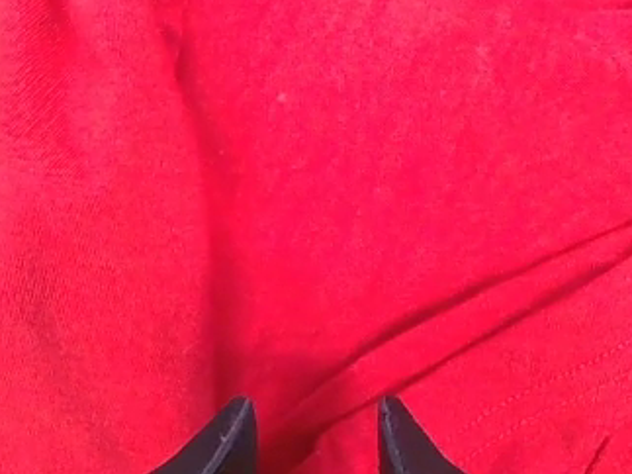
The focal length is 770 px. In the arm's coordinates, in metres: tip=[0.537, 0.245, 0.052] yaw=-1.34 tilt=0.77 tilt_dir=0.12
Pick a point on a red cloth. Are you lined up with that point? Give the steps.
Red cloth: at (541, 142)
Spot straight below the gripper: (305, 389)
Offset right in the picture ≈ 0.053 m
Offset up in the picture ≈ 0.055 m
Picture right, in the arm's axes = (cos(yaw), sin(yaw)) = (cos(-1.34), sin(-1.34)) = (0.229, -0.973)
Picture up, in the arm's axes = (-sin(yaw), cos(yaw)) = (0.973, 0.229)
Move = offset right × picture right + offset up × picture up = 0.053 × (0.229, -0.973) + 0.055 × (0.973, 0.229) = (0.066, -0.039) m
New position = tip + move = (0.537, 0.245) + (0.066, -0.039) = (0.603, 0.206) m
Length of the move = √(0.066² + (-0.039)²) = 0.077 m
Lined up (within 0.02 m)? 0.077 ≥ 0.02, so no
